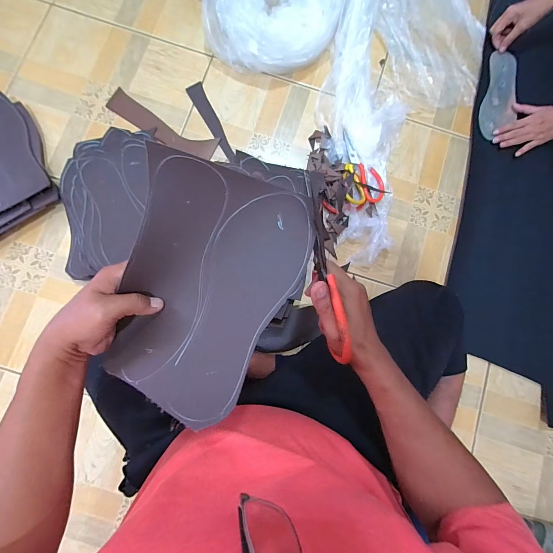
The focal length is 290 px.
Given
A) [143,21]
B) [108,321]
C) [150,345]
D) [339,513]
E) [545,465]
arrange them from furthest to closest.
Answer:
[143,21] → [545,465] → [150,345] → [108,321] → [339,513]

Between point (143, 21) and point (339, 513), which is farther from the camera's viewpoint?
point (143, 21)

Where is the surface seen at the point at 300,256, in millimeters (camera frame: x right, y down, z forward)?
(26, -21, 307)

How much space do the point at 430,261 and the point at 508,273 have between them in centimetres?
42.9

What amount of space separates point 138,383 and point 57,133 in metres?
0.651

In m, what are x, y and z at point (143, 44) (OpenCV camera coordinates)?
(-0.313, -0.549, 0.681)

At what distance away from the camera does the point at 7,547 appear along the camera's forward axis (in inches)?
9.70

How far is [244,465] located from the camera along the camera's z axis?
287 mm

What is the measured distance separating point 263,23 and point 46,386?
0.745 metres

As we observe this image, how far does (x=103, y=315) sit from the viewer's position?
0.283 meters

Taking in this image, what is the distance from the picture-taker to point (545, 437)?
1.963 ft

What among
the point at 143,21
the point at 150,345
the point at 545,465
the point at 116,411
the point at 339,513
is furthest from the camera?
the point at 143,21

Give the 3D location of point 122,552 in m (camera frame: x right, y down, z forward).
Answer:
(-0.108, 0.195, 0.206)

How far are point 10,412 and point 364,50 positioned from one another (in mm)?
884

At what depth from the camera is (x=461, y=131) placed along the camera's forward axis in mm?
698

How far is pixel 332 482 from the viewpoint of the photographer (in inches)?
10.59

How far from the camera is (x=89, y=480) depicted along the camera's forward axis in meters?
0.555

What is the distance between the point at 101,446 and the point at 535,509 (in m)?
0.878

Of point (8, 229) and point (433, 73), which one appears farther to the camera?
point (433, 73)

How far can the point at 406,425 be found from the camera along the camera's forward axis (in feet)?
1.069

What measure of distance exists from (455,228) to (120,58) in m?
0.872

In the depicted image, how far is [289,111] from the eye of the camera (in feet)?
2.238

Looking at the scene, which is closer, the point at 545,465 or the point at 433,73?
the point at 545,465
